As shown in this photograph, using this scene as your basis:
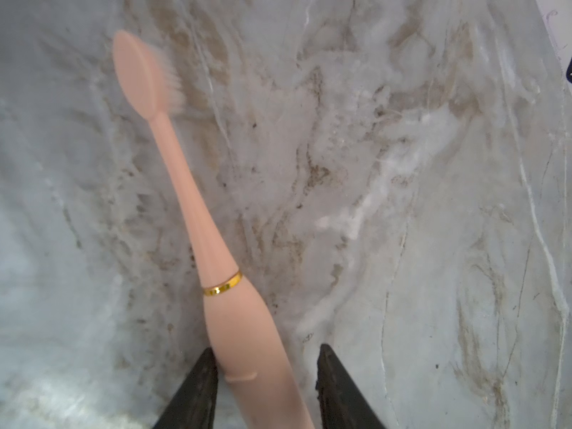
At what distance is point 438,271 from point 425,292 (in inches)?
0.56

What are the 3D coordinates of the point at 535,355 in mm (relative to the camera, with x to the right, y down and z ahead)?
(193, 103, 203)

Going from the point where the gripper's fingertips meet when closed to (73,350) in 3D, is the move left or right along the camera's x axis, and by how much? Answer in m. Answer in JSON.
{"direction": "left", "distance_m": 0.059}

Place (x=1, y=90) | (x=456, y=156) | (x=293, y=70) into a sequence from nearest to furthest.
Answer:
(x=1, y=90), (x=293, y=70), (x=456, y=156)

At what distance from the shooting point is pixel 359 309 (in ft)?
0.397

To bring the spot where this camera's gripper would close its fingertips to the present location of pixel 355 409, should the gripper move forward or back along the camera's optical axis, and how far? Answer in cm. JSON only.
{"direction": "back", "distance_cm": 2.9}

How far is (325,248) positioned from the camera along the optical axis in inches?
4.34

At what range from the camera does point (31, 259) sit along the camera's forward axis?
6.4cm

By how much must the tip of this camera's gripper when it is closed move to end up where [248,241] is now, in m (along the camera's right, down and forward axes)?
(-0.006, -0.043, 0.001)

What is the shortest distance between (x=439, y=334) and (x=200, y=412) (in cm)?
14.3

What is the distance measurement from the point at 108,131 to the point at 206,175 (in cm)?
3.2

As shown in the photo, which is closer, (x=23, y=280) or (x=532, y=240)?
(x=23, y=280)

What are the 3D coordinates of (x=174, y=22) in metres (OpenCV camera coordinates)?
(-0.037, -0.060, 0.079)

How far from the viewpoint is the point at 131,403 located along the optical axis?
3.02 inches

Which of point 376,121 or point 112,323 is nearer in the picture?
point 112,323

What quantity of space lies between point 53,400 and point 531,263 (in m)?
0.280

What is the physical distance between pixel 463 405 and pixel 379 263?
12.3 centimetres

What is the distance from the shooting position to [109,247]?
0.073 meters

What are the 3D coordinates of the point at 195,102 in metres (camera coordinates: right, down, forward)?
(-0.032, -0.037, 0.083)

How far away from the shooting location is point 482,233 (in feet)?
0.531

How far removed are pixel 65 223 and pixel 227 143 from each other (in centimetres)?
5.7

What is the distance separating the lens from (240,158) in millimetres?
91

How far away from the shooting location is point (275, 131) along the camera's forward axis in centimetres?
9.7

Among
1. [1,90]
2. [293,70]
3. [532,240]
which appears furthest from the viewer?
[532,240]

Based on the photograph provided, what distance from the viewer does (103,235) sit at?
72mm

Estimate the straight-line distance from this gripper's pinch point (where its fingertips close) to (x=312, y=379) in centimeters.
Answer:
3.3

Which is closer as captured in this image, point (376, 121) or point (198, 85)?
point (198, 85)
